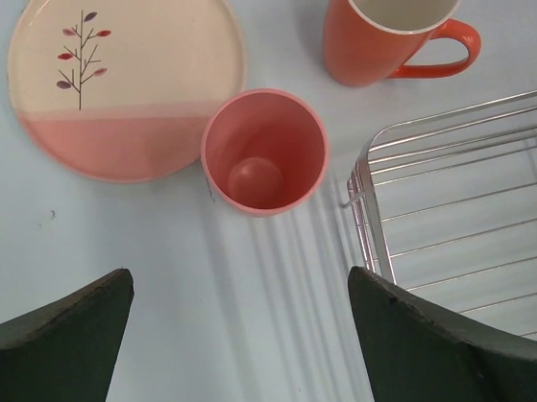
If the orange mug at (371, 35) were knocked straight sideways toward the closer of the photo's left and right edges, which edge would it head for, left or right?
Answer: right
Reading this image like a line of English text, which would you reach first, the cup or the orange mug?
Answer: the cup
